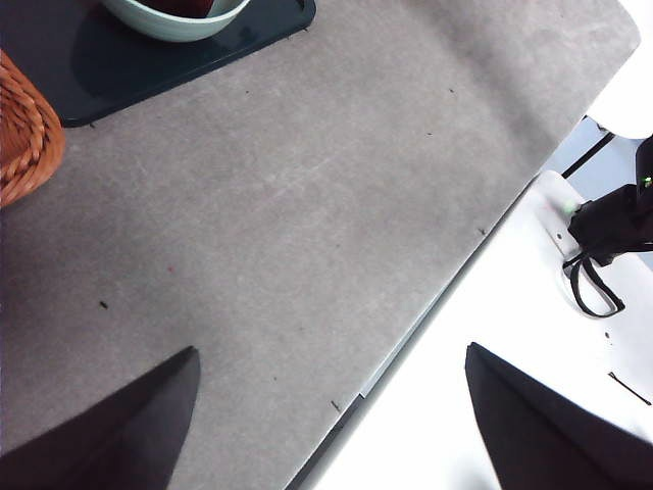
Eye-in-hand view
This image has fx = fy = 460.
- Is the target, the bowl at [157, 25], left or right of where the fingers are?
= left
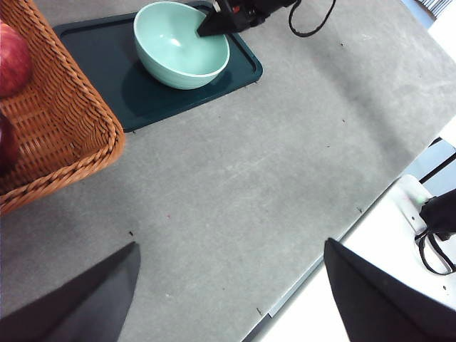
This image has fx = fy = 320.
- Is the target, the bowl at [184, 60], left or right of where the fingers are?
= left
